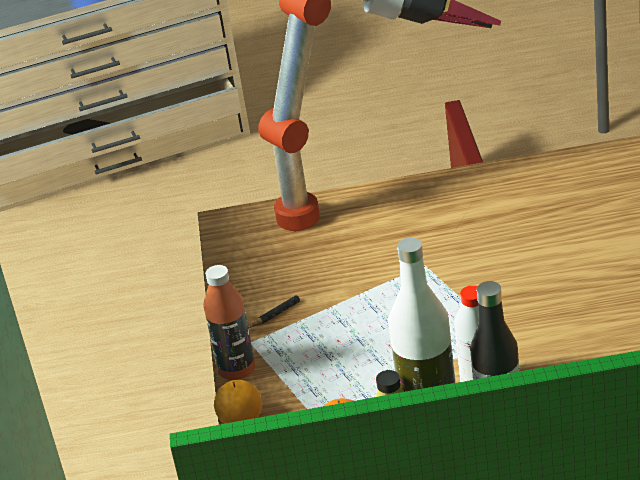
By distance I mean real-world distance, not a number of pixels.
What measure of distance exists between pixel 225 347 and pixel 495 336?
0.416 meters

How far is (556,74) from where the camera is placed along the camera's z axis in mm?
4241

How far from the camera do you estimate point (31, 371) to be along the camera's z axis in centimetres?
275.2

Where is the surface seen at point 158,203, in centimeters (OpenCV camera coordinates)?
(-40.1, -9.1, 398.7)

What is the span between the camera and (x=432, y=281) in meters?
2.379

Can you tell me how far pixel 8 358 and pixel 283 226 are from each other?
0.487 m

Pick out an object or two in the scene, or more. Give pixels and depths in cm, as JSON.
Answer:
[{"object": "marker", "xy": [276, 311], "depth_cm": 235.4}]

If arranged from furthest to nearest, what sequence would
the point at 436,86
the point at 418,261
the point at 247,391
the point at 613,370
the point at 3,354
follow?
the point at 436,86, the point at 3,354, the point at 247,391, the point at 418,261, the point at 613,370

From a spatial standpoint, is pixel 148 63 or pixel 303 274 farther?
pixel 148 63

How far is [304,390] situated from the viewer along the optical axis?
87.31 inches

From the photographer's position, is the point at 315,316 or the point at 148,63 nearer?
the point at 315,316

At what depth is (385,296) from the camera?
2.364m

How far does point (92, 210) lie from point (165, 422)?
85.1 centimetres

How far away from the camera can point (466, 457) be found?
1.591 meters

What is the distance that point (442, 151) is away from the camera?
13.164 feet

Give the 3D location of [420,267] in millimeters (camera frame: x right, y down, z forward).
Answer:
(122, 33, 1957)

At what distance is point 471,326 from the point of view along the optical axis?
210.2 centimetres

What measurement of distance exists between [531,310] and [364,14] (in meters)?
2.477
